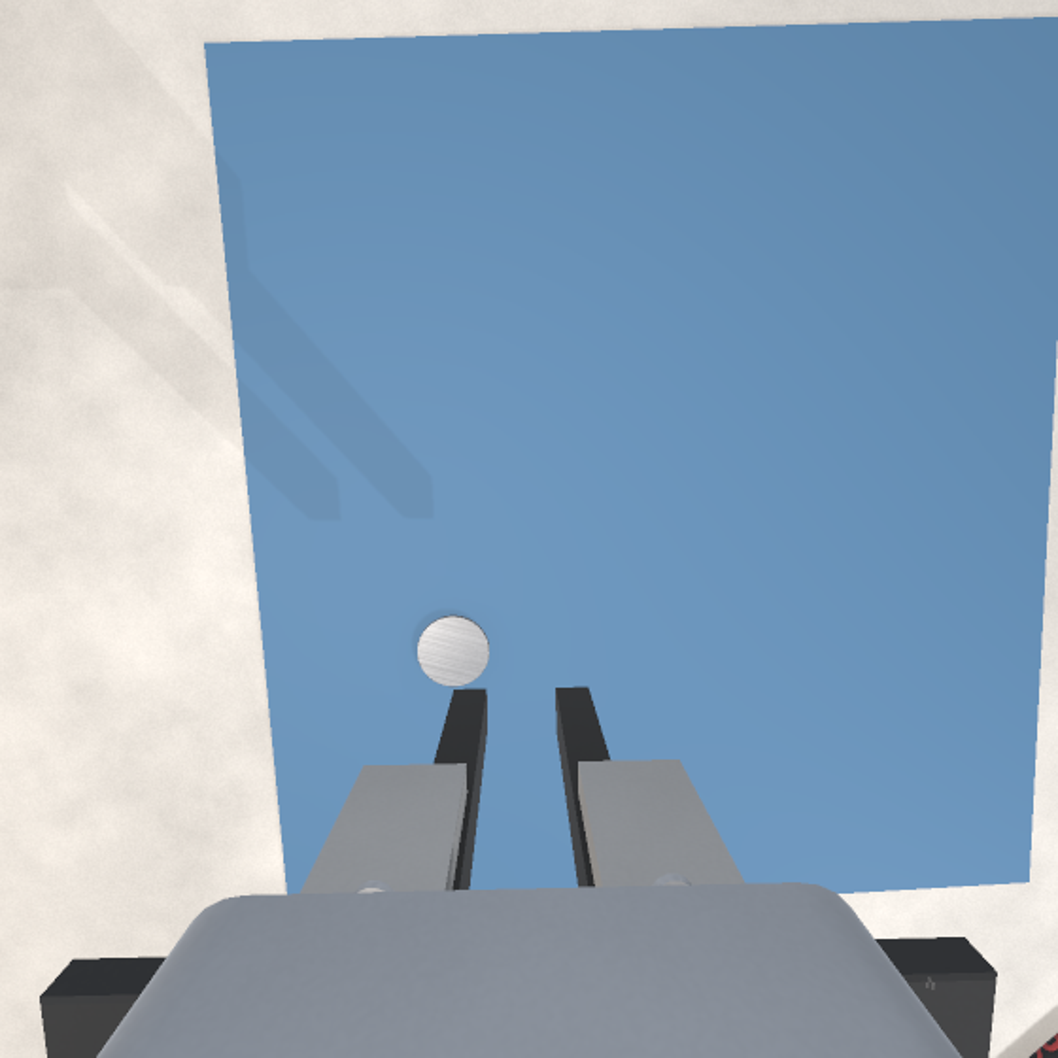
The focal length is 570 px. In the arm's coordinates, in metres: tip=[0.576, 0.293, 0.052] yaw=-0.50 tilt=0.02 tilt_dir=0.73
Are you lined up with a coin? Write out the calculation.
Coin: pixel (454, 650)
Spot straight below the gripper: (520, 656)
Gap right in the picture ≈ -0.022 m
Gap up in the picture ≈ 0.003 m
Picture right, in the arm's axes = (cos(yaw), sin(yaw)) = (cos(-0.50), sin(-0.50)) = (0.878, -0.479)
Picture up, in the arm's axes = (-sin(yaw), cos(yaw)) = (0.479, 0.878)
Move = gap right × picture right + gap up × picture up = -0.022 × (0.878, -0.479) + 0.003 × (0.479, 0.878) = (-0.018, 0.013) m
Target = tip + move = (0.576, 0.293) + (-0.018, 0.013) = (0.558, 0.306) m
Length of the move = √((-0.018)² + 0.013²) = 0.022 m
Lined up (within 0.02 m)? 0.022 ≥ 0.02, so no
